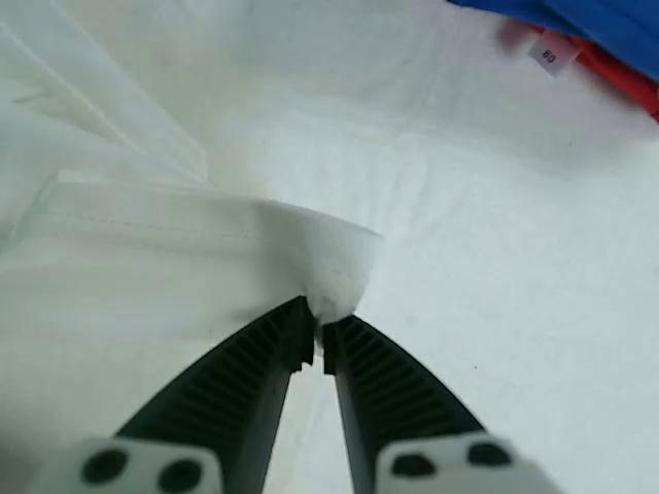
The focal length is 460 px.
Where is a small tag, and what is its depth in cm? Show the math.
Position in the image: (554, 51)
Edges: (539, 38), (567, 64)
Apparent span = √((567 - 539)² + (64 - 38)²) = 38 px
True span ≈ 1.3 cm
Depth = focal length · true span / apparent span = 460 · 1.3 / 38 = 15.7 cm
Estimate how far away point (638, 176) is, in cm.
19.4
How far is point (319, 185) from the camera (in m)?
0.183
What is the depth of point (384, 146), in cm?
18.2
